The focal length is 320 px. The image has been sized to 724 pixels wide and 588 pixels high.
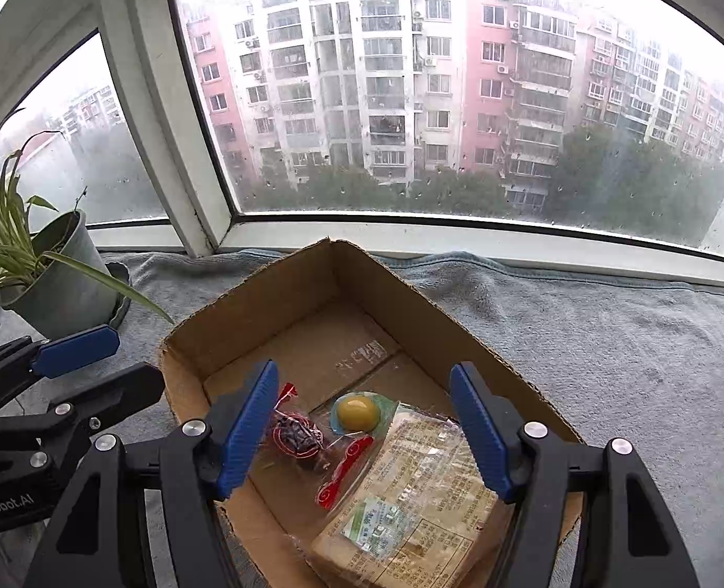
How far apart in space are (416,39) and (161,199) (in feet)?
0.907

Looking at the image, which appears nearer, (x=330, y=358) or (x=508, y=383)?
(x=508, y=383)

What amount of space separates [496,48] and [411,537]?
1.085 feet

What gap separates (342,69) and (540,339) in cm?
28.5

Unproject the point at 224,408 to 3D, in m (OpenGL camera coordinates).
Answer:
(-0.041, -0.034, -0.085)

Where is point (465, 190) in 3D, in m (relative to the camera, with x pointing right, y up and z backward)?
(0.101, 0.101, -0.291)

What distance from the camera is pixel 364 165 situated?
290mm

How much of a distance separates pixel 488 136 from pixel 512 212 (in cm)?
8.8

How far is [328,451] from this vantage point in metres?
0.181

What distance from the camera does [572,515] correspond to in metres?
0.110

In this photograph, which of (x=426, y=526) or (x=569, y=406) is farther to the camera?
(x=569, y=406)

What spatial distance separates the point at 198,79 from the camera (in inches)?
8.94

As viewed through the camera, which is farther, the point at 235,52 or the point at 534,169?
the point at 534,169

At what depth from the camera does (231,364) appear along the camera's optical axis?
0.822 feet

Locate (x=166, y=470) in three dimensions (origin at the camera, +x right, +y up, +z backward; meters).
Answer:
(-0.045, -0.041, -0.056)

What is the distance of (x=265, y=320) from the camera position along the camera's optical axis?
25.5 cm

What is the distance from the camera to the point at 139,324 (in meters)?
0.292

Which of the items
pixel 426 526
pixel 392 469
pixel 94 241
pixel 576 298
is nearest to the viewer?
pixel 426 526

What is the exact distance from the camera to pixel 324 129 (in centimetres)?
26.6

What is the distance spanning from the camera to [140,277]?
1.104 ft

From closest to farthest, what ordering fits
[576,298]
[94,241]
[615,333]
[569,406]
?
1. [569,406]
2. [615,333]
3. [576,298]
4. [94,241]

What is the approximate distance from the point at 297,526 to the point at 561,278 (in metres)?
0.318

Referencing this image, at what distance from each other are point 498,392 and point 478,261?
14.2 cm
